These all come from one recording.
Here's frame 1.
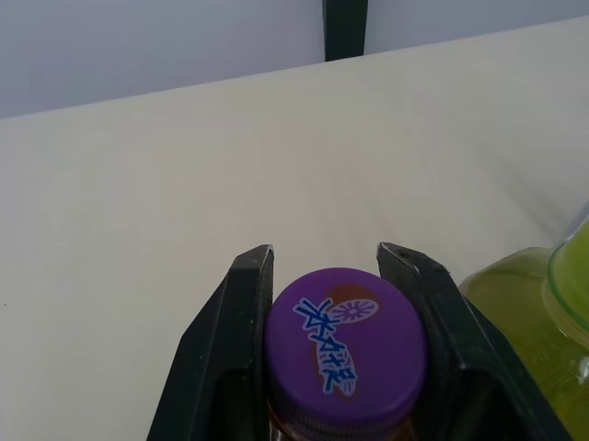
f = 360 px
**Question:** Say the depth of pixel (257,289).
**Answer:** Close to 2.8 inches.

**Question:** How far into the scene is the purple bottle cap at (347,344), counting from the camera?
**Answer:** I'd say 2.6 inches.

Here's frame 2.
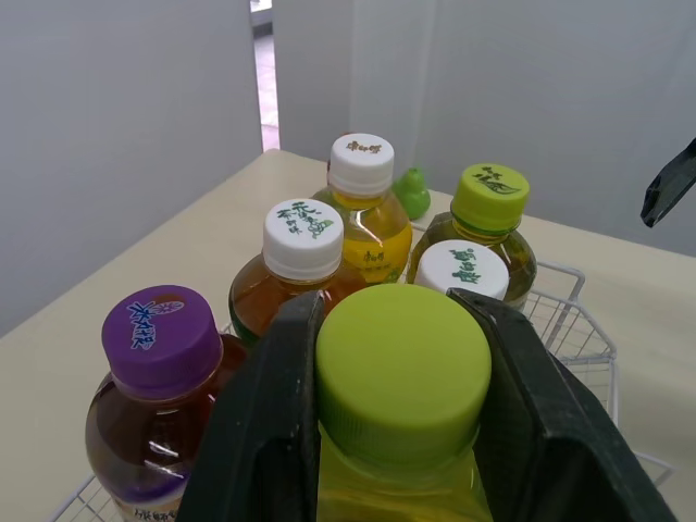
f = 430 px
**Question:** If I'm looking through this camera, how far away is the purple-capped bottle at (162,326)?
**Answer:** That's 4.9 inches.

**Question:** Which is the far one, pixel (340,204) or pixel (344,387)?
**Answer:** Pixel (340,204), by depth.

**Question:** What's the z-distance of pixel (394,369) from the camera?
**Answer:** I'd say 2.8 inches.

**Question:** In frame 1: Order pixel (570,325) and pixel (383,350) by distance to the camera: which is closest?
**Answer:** That would be pixel (383,350).

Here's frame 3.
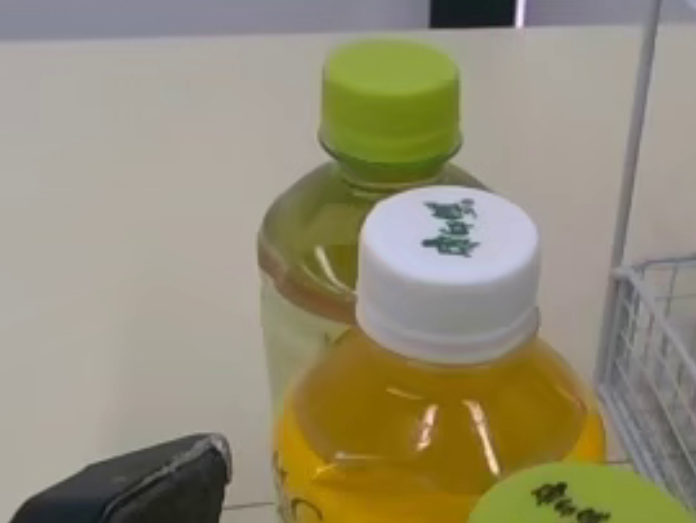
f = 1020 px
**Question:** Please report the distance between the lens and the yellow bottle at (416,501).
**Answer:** 6.6 inches or so.

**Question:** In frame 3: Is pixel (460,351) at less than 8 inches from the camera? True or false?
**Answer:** True.

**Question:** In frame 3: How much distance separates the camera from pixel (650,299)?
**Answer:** It's 12.5 inches away.

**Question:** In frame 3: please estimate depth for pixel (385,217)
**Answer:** It's roughly 6.6 inches from the lens.

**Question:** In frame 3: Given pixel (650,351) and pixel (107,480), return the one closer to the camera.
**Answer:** pixel (107,480)

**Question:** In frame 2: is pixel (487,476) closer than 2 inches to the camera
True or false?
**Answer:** False.

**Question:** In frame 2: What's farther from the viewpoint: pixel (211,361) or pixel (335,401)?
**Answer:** Looks like pixel (211,361).

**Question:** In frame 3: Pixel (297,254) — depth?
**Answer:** That's 9.2 inches.

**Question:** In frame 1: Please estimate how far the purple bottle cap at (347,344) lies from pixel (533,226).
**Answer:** Roughly 10.4 inches.

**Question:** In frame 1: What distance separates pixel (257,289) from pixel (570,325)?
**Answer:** 2.9 inches or so.

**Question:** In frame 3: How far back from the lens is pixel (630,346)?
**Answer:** 13.7 inches or so.

